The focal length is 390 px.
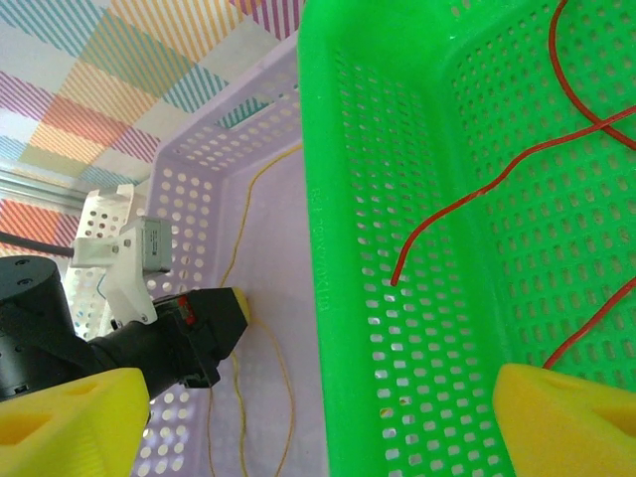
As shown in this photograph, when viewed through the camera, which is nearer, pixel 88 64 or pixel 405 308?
pixel 405 308

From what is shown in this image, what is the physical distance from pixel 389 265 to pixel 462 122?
11.9cm

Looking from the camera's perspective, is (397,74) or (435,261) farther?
(397,74)

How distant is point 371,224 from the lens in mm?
186

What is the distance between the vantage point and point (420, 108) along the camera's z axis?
249 millimetres

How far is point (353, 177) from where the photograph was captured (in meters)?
0.19

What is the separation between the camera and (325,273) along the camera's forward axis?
168 millimetres

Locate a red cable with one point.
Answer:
[460,203]

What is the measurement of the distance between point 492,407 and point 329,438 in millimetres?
89

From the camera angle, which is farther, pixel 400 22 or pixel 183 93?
pixel 183 93

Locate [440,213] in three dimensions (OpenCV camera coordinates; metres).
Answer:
(0.062, -0.013, 0.189)

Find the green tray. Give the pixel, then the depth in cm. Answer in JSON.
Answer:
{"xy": [349, 198], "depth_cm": 18.3}

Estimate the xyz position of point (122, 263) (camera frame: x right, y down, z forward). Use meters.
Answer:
(-0.136, 0.017, 0.277)

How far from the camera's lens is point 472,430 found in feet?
0.57

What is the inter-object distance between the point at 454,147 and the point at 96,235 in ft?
1.76

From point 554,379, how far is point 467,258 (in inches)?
5.50

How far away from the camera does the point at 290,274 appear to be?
13.09 inches

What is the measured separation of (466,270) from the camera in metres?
0.21

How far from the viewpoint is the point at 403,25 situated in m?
0.24
